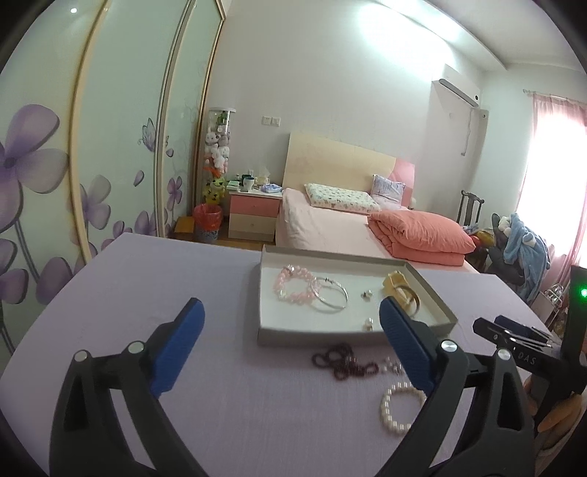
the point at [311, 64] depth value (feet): 6
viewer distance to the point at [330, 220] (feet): 5
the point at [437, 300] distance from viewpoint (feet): 1
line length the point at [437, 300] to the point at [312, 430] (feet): 1
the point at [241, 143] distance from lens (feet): 7
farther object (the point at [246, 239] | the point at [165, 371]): point at [246, 239]
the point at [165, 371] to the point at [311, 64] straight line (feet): 8
